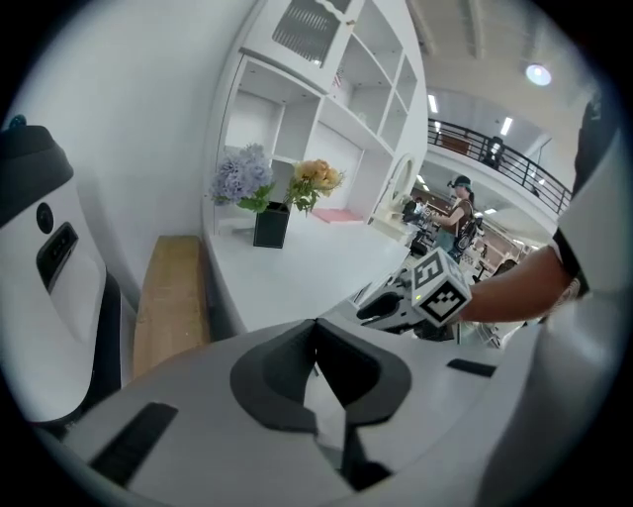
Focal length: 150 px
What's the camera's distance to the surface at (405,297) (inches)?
8.9 inches

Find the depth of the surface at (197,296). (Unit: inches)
12.1 inches

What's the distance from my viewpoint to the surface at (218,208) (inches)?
14.5 inches

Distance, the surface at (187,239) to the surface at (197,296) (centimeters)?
29.9 centimeters

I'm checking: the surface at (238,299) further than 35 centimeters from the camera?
no

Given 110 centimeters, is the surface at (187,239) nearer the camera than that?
yes

